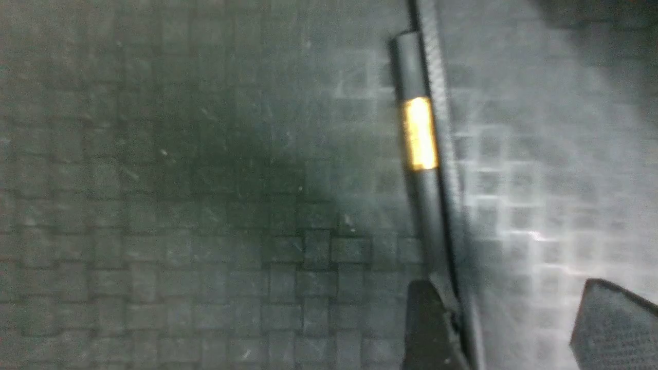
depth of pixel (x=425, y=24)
around 14.2cm

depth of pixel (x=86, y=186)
around 14.5cm

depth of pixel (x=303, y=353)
around 15.3cm

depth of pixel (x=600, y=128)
around 14.8cm

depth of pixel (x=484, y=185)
around 14.9cm

